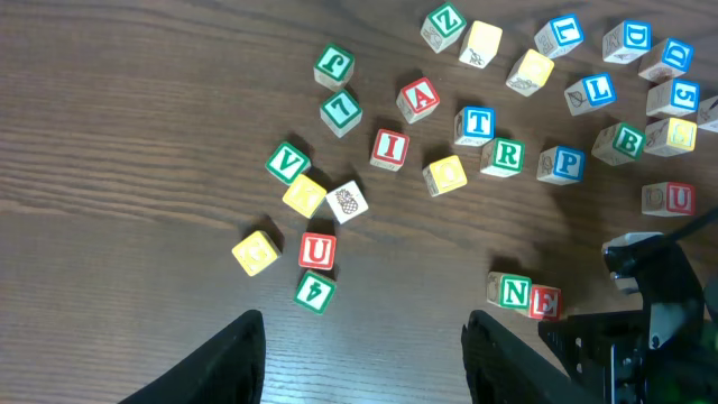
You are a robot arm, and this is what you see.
Direction to move the gripper sideways, away from the yellow-faced cube near <305, 194>: right.
The vertical direction in the picture that takes the yellow-faced cube near <305, 194> to the K-sided block near <589, 94> is up.
The photo shows the K-sided block near <589, 94>, relative to the yellow-faced cube near <305, 194>, on the right.
